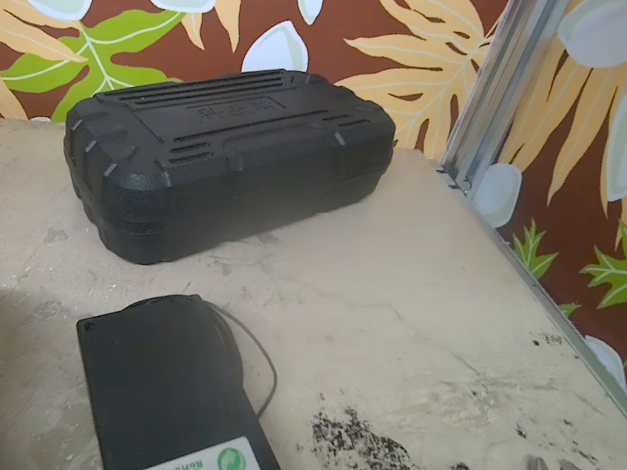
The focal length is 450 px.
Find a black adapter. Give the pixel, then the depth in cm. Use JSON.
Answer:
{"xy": [184, 409], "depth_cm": 18.7}

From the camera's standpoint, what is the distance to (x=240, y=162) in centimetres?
29.1

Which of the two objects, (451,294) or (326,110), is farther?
(326,110)

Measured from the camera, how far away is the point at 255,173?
0.299m

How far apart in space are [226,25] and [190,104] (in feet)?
0.419

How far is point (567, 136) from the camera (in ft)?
1.496

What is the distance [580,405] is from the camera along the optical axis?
0.292 meters

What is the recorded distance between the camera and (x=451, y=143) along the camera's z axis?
545 mm

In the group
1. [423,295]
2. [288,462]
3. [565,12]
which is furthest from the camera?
[565,12]

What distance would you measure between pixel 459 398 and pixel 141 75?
37.5cm

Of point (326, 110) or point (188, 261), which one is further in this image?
point (326, 110)

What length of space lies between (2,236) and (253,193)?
17.9 cm

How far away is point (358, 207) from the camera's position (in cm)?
40.4

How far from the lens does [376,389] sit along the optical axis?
26.0cm

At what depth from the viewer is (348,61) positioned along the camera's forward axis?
0.476 metres

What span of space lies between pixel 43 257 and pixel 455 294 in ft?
0.926

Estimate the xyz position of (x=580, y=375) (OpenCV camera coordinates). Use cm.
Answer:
(14.9, 7.8, 31.1)

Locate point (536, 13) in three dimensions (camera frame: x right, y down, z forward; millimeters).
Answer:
(184, -181, 466)
